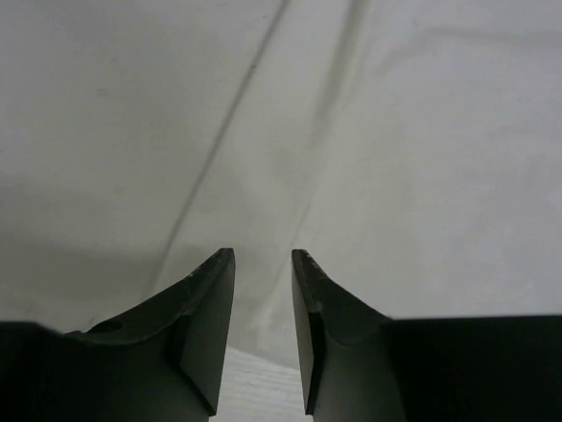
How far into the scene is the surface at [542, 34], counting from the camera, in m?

approximately 0.228 m

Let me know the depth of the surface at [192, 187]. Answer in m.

approximately 0.171 m

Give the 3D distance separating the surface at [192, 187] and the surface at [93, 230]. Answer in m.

approximately 0.046 m

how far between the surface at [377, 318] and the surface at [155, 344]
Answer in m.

approximately 0.045 m

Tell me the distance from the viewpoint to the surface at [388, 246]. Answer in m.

approximately 0.205 m

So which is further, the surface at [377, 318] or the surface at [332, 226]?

the surface at [332, 226]

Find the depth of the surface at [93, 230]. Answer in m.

approximately 0.160 m

